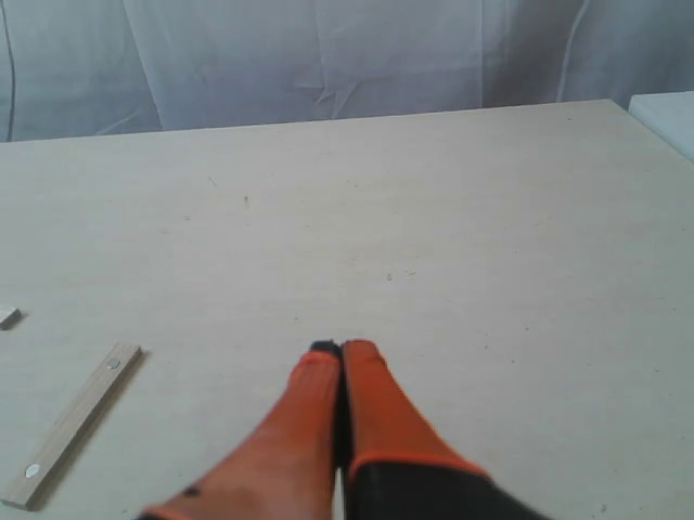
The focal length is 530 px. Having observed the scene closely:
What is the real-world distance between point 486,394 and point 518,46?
0.556 m

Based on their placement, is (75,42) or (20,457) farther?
(75,42)

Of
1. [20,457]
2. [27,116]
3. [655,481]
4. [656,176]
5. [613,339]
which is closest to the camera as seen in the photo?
[655,481]

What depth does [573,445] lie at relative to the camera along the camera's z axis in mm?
293

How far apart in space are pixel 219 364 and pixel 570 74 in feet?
2.094

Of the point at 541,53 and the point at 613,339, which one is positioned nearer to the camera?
the point at 613,339

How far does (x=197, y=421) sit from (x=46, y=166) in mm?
429

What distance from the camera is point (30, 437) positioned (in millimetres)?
318

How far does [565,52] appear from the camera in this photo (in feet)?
2.394

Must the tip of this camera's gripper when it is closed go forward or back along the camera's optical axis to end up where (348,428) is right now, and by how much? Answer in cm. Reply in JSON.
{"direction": "back", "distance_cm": 2.2}

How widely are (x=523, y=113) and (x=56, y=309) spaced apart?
0.538 meters

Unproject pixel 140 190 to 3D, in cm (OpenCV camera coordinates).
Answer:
(-21.1, -4.9, 55.3)

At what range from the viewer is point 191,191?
1.786ft

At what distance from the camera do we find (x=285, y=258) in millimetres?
443

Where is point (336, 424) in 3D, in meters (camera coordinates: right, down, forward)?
(-0.002, 0.032, 0.093)

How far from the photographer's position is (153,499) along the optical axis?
0.925 ft

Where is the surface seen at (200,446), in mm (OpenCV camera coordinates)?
(-83, 119, 306)

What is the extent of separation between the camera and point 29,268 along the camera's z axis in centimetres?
45.4

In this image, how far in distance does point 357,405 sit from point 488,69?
2.399ft

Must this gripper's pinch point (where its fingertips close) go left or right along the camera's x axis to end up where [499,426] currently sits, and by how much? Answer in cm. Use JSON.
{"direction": "right", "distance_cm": 8.8}

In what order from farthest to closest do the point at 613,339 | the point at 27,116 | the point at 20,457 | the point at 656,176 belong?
1. the point at 27,116
2. the point at 656,176
3. the point at 613,339
4. the point at 20,457

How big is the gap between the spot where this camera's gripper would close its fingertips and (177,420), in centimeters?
23.7

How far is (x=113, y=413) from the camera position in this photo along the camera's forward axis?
1.079ft

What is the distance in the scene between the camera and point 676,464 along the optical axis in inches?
11.04

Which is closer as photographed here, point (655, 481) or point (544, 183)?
point (655, 481)

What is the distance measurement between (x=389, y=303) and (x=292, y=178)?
0.216 metres

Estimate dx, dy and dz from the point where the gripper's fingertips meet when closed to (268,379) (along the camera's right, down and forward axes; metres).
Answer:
(-0.049, 0.059, 0.222)
